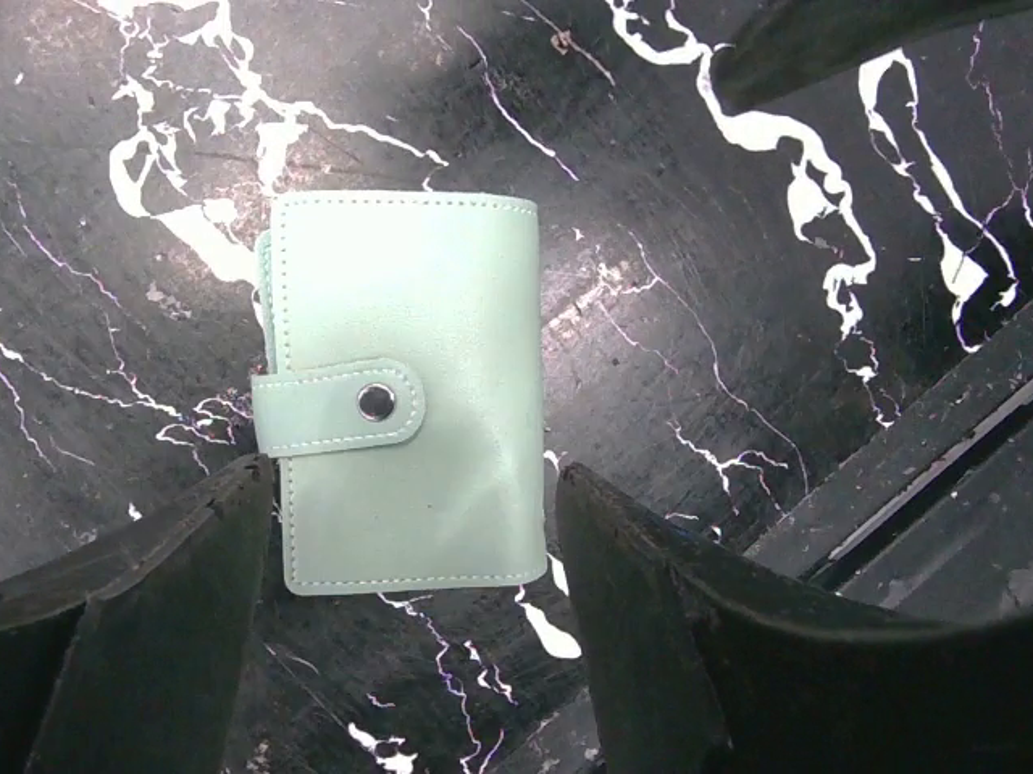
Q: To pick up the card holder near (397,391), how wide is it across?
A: About 7.8 cm across.
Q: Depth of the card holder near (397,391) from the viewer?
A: Roughly 18.0 cm.
